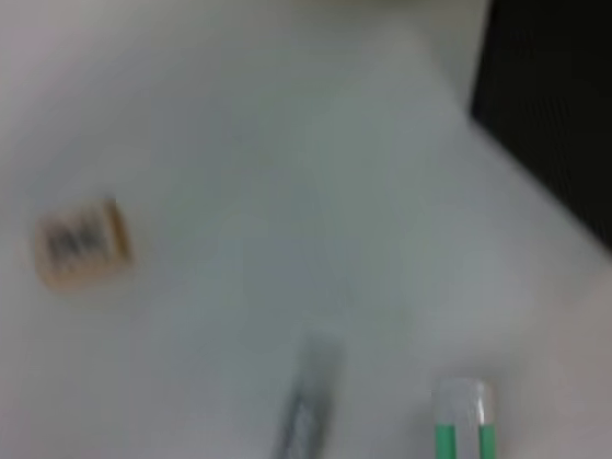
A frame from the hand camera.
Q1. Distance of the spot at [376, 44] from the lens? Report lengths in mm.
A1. 261 mm.

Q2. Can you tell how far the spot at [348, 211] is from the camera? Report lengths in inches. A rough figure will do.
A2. 10 in.

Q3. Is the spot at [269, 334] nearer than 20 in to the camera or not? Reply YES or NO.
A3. YES.

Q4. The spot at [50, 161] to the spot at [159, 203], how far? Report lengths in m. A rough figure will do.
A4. 0.05 m.

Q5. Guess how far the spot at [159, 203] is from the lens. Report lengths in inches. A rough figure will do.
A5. 10 in.

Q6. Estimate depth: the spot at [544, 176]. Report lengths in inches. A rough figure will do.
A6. 9 in.

